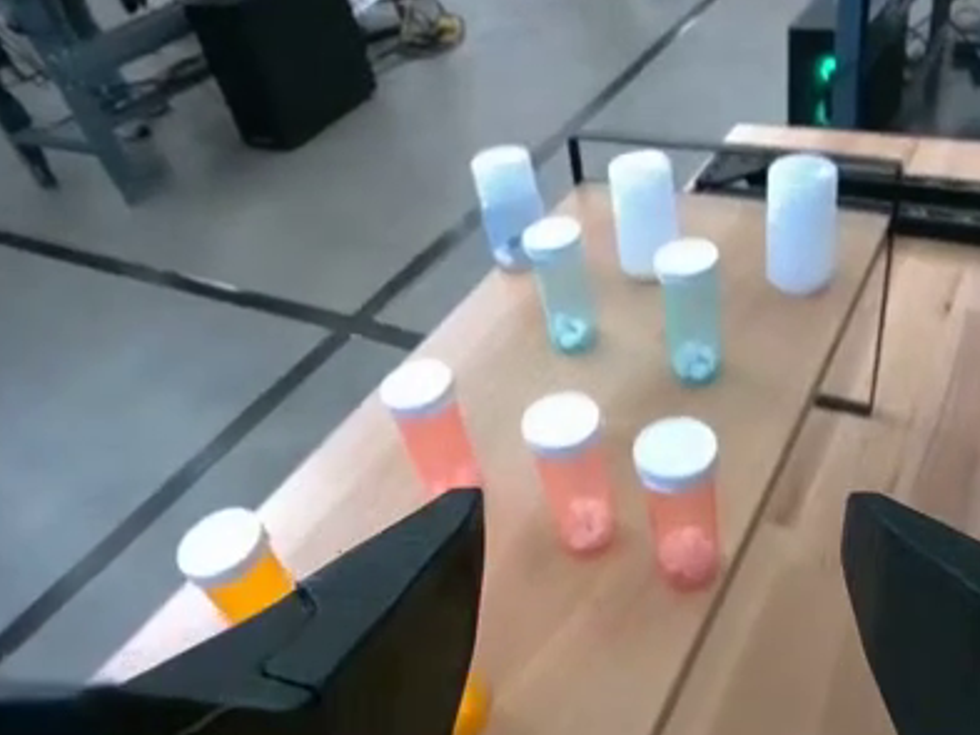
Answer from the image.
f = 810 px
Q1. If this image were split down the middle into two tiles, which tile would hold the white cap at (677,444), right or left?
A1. Right.

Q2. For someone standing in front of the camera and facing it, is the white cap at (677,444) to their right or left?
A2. Left.

